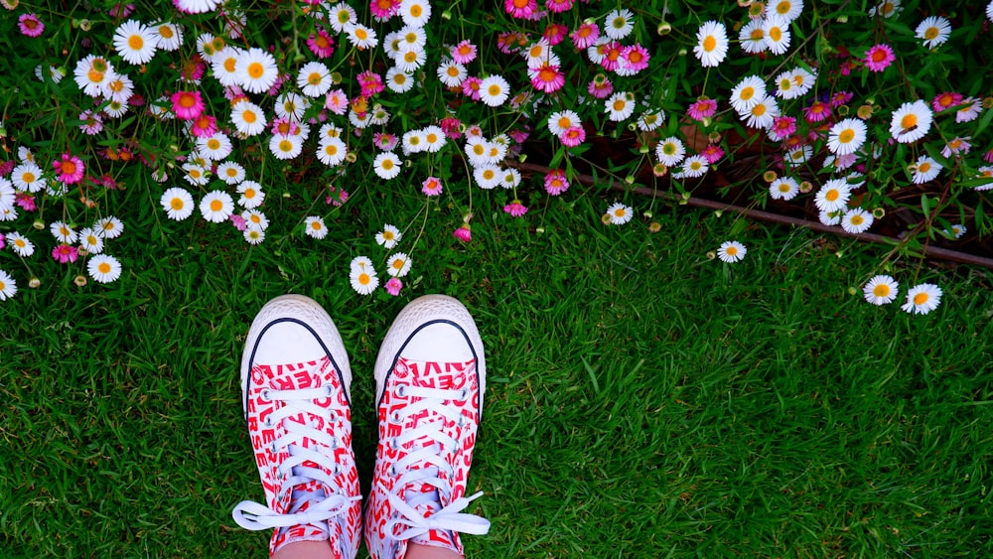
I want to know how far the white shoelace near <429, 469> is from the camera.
27.4 in
